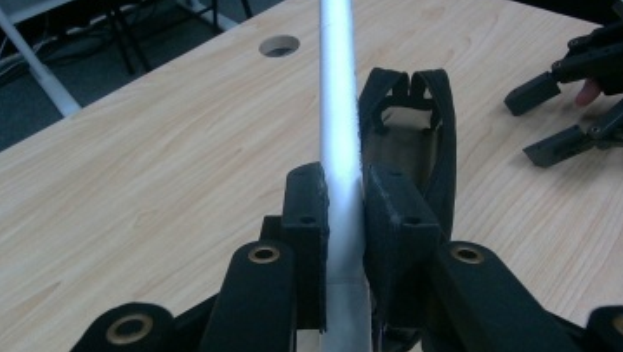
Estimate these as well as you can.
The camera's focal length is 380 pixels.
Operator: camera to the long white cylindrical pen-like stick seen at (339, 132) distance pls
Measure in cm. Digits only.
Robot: 11.2
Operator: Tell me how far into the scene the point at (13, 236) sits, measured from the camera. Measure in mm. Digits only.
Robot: 307
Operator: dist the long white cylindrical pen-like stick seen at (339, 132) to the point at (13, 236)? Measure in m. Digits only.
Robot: 0.328
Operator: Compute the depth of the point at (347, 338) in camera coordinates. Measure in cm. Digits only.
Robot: 8.7
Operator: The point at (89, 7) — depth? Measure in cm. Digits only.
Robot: 184.0
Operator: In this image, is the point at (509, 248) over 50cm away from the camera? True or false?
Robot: false
